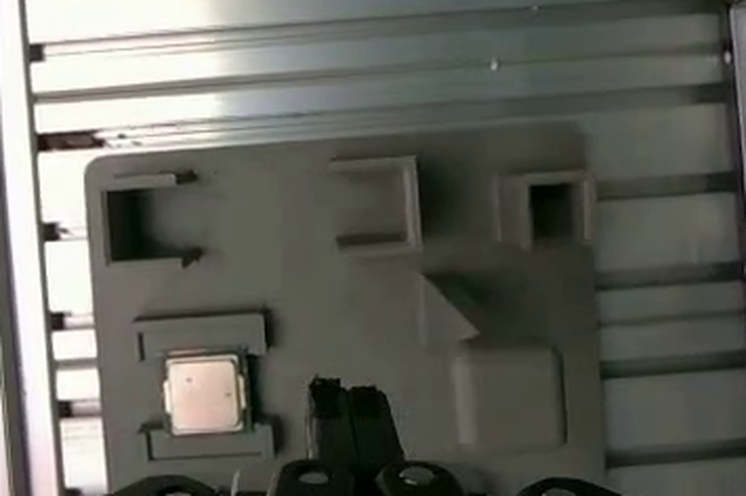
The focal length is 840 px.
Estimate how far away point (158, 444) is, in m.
0.354
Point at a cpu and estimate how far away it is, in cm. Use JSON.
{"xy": [202, 389], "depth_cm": 35.0}
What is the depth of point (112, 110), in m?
0.371
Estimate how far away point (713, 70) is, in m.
0.365
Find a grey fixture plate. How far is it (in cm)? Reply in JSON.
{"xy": [337, 270], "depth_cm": 36.1}
